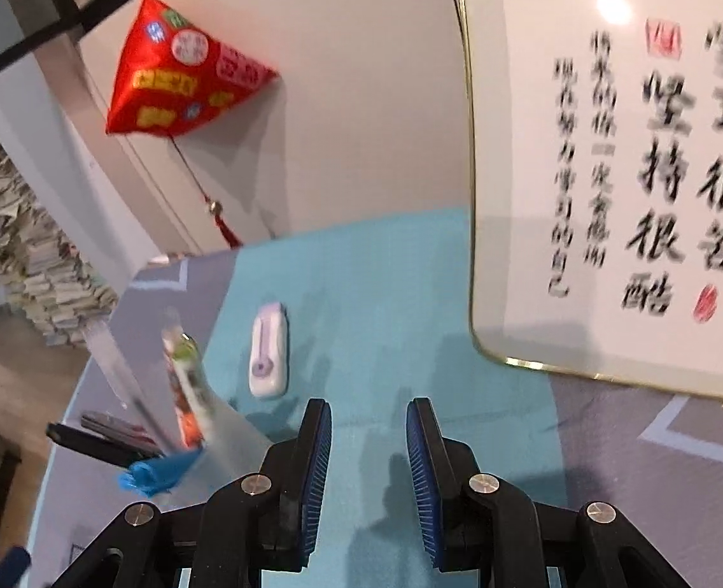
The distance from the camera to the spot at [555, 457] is 0.177 meters.
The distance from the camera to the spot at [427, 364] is 0.240 meters.
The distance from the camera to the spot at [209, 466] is 0.141 meters.
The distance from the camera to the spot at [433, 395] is 0.225 meters.
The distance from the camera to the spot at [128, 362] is 0.324 meters.
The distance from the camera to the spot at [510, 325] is 0.210 meters.
